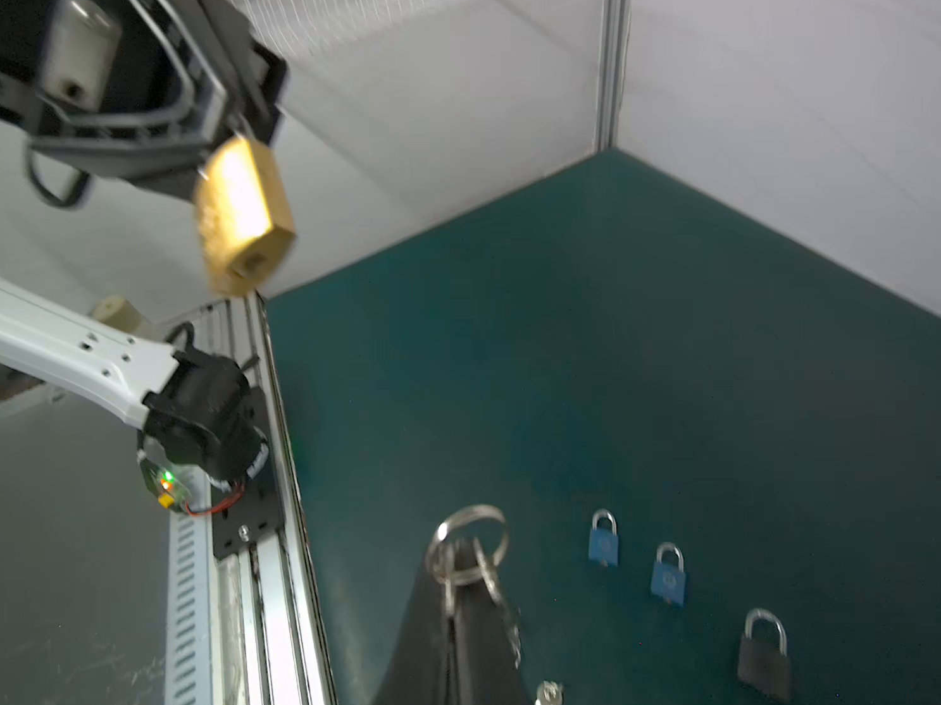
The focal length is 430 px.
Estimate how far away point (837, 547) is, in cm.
35.4
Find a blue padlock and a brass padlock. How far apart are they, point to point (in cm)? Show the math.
Blue padlock: pixel (604, 541), depth ≈ 37.6 cm
Brass padlock: pixel (246, 222), depth ≈ 8.7 cm
Difference across the image ≈ 26.7 cm
Depth difference = 37.6 - 8.7 = 28.9 cm
Straight-line distance = sqrt(difference across the image^2 + depth difference^2) = sqrt(26.7^2 + 28.9^2) = 39.3 cm
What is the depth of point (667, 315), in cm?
54.5
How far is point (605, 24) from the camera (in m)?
0.733
